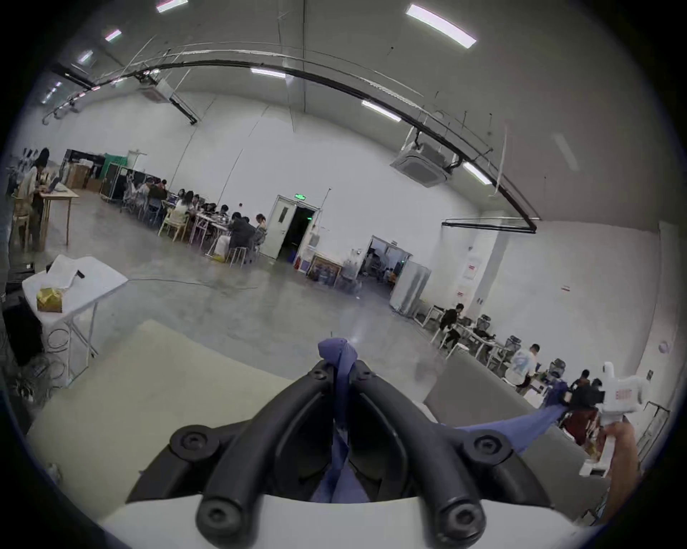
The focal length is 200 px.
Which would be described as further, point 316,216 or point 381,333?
point 316,216

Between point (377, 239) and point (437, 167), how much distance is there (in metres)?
4.192

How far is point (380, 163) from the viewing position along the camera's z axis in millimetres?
6574

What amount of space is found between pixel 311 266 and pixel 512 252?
7.624 metres

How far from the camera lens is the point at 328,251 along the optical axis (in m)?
7.008

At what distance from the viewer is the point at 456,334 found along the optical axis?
4.622m

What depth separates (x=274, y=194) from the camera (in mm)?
6303

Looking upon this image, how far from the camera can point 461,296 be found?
742.4 cm

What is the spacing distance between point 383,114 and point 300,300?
18.271 ft

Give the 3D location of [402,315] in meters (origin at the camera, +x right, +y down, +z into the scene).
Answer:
(2.054, 1.388, 6.813)

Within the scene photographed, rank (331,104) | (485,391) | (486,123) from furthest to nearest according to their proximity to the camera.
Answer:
1. (331,104)
2. (486,123)
3. (485,391)

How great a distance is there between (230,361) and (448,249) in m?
8.453

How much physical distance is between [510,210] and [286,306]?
27.531 ft

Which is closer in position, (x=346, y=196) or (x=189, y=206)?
(x=189, y=206)

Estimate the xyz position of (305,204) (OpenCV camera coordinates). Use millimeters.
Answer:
(-1285, -2385, 6547)

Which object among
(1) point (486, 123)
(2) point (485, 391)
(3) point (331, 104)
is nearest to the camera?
(2) point (485, 391)

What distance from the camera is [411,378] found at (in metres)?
2.685

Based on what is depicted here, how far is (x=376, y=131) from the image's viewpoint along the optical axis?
18.538 ft

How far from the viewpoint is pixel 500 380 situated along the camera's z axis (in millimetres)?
830

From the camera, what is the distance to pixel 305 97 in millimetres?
4763

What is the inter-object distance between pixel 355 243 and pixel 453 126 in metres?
4.876

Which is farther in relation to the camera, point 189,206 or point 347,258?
point 347,258

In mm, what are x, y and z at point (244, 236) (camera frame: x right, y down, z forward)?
(-2198, -856, 4121)
